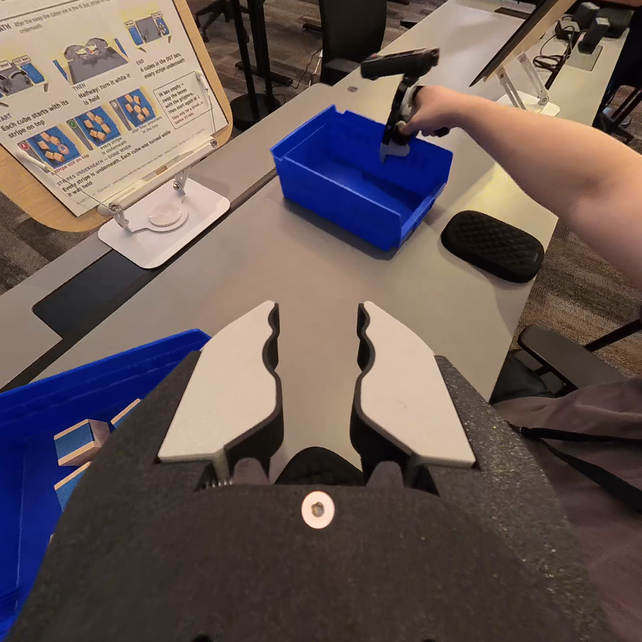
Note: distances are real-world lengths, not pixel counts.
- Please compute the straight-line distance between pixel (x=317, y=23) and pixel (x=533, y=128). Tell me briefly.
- Approximately 376.4 centimetres.
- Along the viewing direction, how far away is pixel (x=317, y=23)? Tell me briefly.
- The camera is 281.7 centimetres from pixel (x=317, y=23).
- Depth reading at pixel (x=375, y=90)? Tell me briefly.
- Estimated at 87.3 centimetres.
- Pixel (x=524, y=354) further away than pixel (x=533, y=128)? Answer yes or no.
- Yes
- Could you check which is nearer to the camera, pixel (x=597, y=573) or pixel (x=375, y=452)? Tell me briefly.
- Pixel (x=375, y=452), it seems.
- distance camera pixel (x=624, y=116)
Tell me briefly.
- That's 135.7 centimetres.
